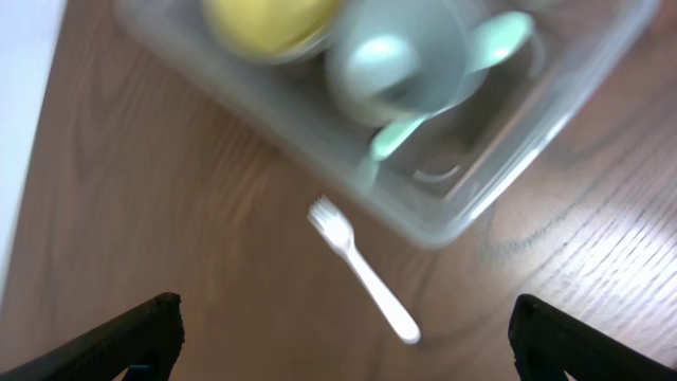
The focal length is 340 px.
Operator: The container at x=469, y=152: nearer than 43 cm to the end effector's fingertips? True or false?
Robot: True.
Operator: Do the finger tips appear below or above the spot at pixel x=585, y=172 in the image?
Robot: Below.
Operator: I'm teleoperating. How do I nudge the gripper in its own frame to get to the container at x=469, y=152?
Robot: Right 11.1 cm, then down 2.8 cm, then forward 21.0 cm.
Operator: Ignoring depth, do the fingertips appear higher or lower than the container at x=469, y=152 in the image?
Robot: Lower.
